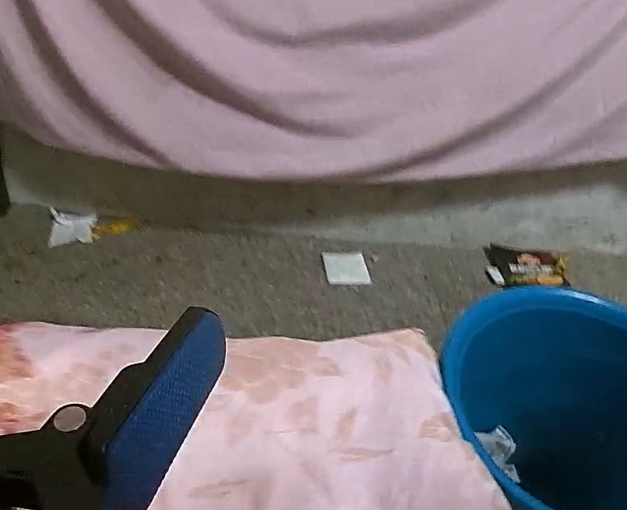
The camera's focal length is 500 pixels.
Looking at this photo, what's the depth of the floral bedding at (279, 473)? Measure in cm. About 24.6 cm from the camera.
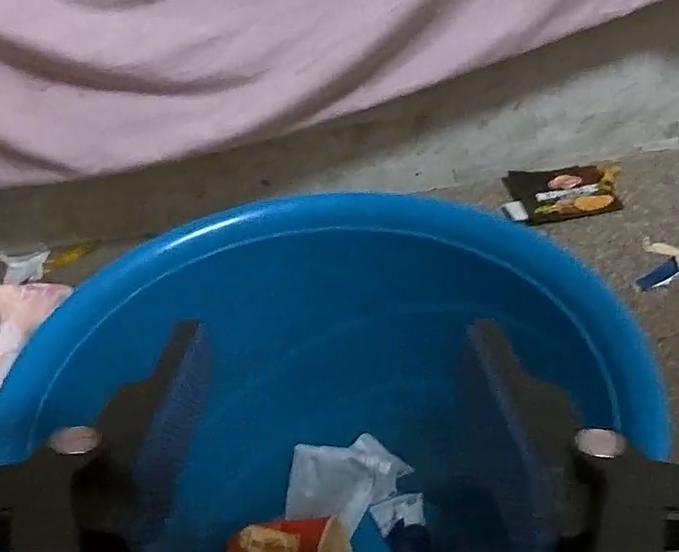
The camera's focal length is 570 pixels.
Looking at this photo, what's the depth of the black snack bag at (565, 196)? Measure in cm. About 98.3 cm from the camera.
